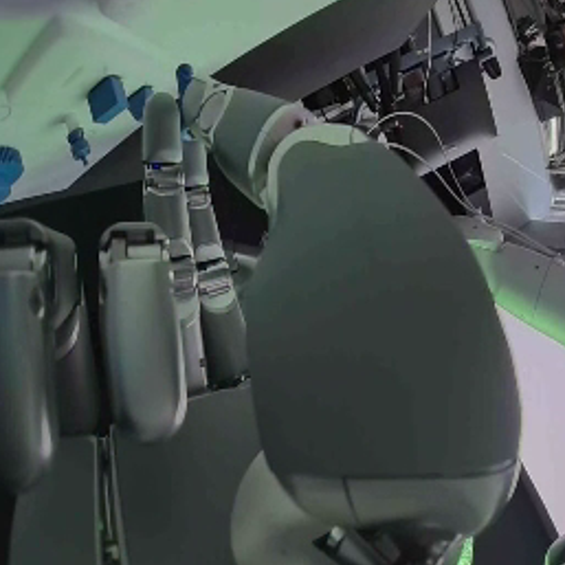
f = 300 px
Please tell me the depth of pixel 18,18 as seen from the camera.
roughly 6.6 centimetres
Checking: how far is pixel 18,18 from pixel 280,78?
roughly 35.1 centimetres
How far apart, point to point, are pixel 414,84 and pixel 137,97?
roughly 148.7 centimetres
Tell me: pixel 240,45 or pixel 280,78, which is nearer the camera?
pixel 240,45
